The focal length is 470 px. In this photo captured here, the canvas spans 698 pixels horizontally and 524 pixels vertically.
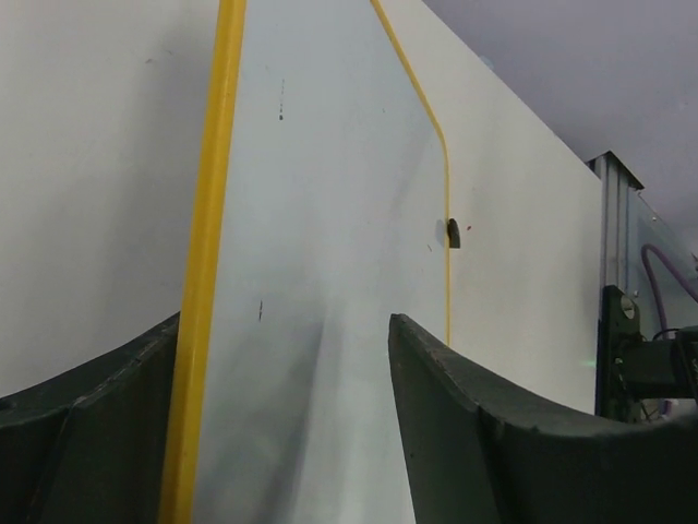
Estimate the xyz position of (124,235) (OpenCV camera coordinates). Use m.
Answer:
(-0.129, -0.015, 0.261)

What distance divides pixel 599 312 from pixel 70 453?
61.5cm

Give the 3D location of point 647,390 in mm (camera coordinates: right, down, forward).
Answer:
(316, 136, 523)

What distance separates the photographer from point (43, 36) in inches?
10.13

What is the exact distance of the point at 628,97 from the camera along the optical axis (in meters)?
0.611

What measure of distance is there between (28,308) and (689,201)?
842 mm

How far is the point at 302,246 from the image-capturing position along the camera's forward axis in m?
0.152

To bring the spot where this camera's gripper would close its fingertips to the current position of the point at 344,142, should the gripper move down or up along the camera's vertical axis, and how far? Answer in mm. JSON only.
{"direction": "up", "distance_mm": 67}

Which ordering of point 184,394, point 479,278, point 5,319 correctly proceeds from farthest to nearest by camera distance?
point 479,278
point 5,319
point 184,394

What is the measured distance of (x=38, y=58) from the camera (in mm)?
253

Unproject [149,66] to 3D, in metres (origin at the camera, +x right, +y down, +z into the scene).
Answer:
(-0.128, -0.126, 0.294)

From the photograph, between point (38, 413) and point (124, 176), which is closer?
point (38, 413)

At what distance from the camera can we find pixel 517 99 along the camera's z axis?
57.9 centimetres

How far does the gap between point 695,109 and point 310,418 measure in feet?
2.210

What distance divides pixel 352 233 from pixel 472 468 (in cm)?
12.8

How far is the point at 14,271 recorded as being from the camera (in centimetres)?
22.3

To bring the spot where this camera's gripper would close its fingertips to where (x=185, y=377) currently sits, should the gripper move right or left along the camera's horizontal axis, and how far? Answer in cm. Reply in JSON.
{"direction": "left", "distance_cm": 1.8}

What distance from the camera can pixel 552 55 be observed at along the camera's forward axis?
1.908 feet

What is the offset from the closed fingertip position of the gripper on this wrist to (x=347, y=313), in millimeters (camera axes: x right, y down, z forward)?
(17, 1, 30)

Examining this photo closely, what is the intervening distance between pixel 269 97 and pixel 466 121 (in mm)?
399

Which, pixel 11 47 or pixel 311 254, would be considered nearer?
pixel 311 254

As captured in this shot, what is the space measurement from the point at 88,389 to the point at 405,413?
0.255ft

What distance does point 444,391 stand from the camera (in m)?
0.088

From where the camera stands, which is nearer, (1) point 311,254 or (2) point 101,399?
(2) point 101,399

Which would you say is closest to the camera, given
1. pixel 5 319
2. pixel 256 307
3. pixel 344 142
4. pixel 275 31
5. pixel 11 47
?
pixel 256 307

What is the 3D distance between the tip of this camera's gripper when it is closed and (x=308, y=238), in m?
0.028

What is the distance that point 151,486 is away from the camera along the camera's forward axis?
0.100m
